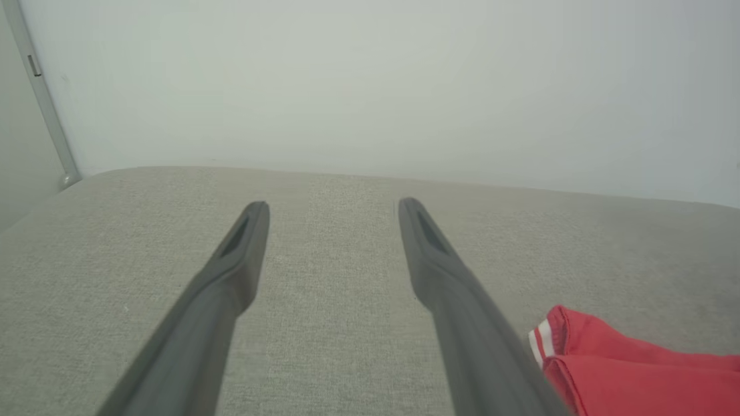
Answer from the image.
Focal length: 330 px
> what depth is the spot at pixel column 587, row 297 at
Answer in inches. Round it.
Roughly 12 inches from the viewpoint.
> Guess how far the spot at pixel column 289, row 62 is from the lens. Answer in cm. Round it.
That's 54 centimeters.
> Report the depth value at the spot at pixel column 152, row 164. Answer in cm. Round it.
Estimated at 64 centimeters.
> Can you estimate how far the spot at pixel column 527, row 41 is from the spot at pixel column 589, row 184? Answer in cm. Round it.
I get 34 centimeters.
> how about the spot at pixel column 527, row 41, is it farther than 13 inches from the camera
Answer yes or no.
Yes.
